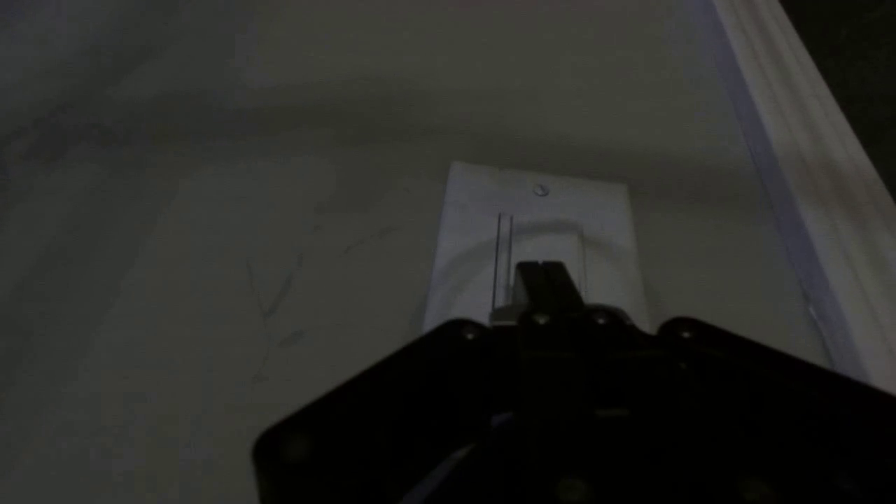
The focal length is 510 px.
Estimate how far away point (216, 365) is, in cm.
17.2
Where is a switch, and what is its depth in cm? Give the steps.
Location: (540, 239)
Edges: (436, 246), (636, 242)
Size in pixels = √((636 − 436)² + (246 − 242)²) = 200 px
Physical size ≈ 8.5 cm
Distance = focal length × physical size / size in pixels = 510 × 8.5 / 200 = 21.7 cm
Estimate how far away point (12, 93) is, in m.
0.24
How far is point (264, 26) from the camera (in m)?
0.29
